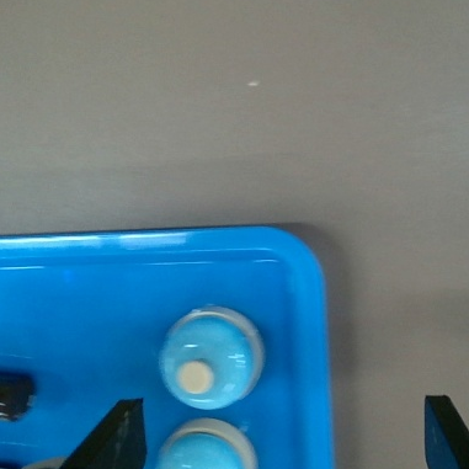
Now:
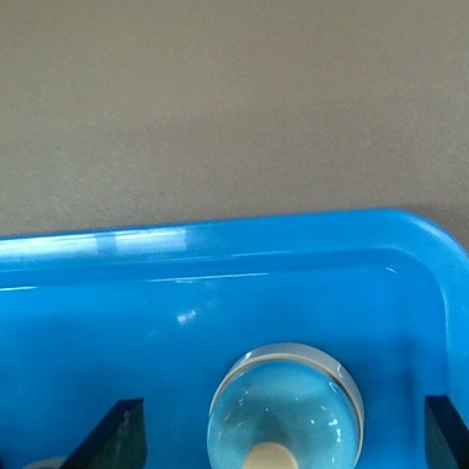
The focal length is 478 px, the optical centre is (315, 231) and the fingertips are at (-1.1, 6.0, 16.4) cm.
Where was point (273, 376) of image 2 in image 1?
[203, 325]
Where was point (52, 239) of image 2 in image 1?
[70, 237]
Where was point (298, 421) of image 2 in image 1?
[216, 352]
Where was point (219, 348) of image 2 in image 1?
[174, 309]
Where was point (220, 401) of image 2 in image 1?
[172, 340]
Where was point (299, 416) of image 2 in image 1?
[217, 349]
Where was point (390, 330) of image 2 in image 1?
[277, 300]
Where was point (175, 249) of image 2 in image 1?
[148, 246]
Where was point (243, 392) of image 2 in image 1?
[185, 335]
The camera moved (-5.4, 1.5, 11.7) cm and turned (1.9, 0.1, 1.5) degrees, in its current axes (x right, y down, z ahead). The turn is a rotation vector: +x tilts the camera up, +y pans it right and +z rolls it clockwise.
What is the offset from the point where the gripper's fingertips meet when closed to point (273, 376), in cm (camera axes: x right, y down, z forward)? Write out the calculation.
Match in image 1: (203, 325)
Lens distortion: small
Without the rotation = (203, 325) rotated by (-1.9, -0.1, -1.5) degrees = (204, 345)
Shift in x = 204 - 273 = -69 px
Pixels from centre = 204 - 315 = -111 px
Depth = (focal length · move right - pixels from centre · move ahead) / shift = (478 · (-5.4) - (-111) · 11.7) / (-69) = (-2581.2 - (-1298.7)) / (-69) = -1282.5 / (-69) = 18.6 cm
Right of the camera = (x - centre x) · depth / focal length = (273 - 315) · 18.6 / 478 = -1.6 cm
Down from the camera = (y - centre y) · depth / focal length = (376 - 231) · 18.6 / 478 = 5.6 cm
Offset = (right, down, depth) - fingertips = (-1.6, 5.6, 18.6) - (-1.1, 6.0, 16.4) = (-0.5, -0.4, 2.2) cm
Would the fingertips close on that exact spot? no
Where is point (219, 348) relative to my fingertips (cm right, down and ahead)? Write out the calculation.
Match in image 1: (174, 309)
Lens distortion: small
Without the rotation = (174, 309) rotated by (-1.9, -0.1, -1.5) degrees = (175, 329)
Shift in x = 175 - 219 = -44 px
Pixels from centre = 175 - 315 = -140 px
Depth = (focal length · move right - pixels from centre · move ahead) / shift = (478 · (-5.4) - (-140) · 11.7) / (-44) = (-2581.2 - (-1638)) / (-44) = -943.2 / (-44) = 21.4 cm
Right of the camera = (x - centre x) · depth / focal length = (219 - 315) · 21.4 / 478 = -4.3 cm
Down from the camera = (y - centre y) · depth / focal length = (348 - 231) · 21.4 / 478 = 5.2 cm
Offset = (right, down, depth) - fingertips = (-4.3, 5.2, 21.4) - (-1.1, 6.0, 16.4) = (-3.2, -0.8, 5.0) cm
Would the fingertips close on that exact spot? no
